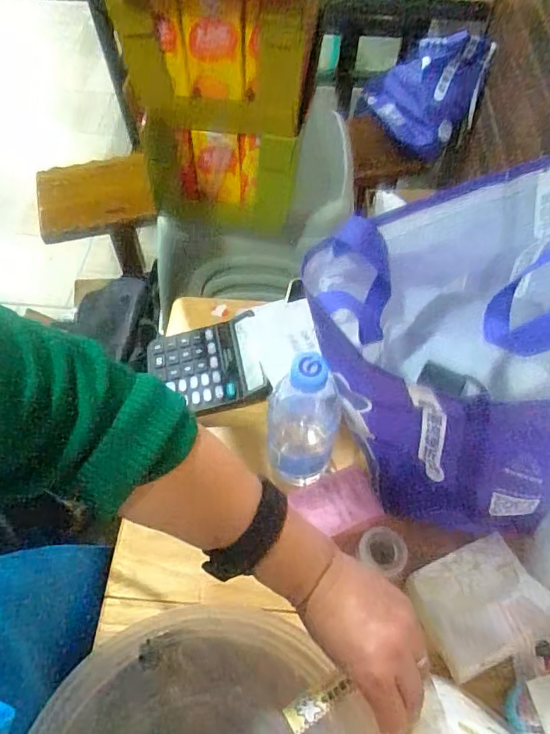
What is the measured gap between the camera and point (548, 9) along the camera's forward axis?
1.082 metres

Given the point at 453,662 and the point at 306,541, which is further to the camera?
the point at 453,662

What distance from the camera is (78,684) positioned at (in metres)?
0.399

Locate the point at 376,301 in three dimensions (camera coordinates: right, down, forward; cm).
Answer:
(9.6, -6.2, 48.6)

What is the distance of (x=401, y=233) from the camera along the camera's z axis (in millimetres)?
441

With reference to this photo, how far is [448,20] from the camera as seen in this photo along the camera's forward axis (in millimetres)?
1382

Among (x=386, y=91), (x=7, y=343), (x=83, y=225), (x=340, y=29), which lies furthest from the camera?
(x=340, y=29)

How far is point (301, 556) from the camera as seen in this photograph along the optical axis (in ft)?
1.197

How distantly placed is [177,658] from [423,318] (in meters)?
0.449

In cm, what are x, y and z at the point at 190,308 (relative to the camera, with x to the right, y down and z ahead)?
(-11.7, -8.1, 70.6)

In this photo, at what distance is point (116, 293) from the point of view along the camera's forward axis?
3.460 feet

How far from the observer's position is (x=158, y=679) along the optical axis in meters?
0.407

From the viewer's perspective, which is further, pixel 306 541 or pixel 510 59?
pixel 510 59

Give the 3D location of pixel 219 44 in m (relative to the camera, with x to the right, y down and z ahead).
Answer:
(-0.055, -0.318, 0.498)

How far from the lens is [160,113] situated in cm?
57.9

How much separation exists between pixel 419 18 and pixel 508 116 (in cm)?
42.4

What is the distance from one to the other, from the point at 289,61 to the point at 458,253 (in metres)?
0.244

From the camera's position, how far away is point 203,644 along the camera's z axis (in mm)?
422

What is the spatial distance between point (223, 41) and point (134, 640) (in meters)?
0.548

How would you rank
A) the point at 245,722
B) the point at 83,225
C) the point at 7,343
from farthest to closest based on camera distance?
the point at 83,225 > the point at 245,722 > the point at 7,343

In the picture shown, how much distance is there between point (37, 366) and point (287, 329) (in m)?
0.386

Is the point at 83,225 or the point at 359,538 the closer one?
the point at 359,538

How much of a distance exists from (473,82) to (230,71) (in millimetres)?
953
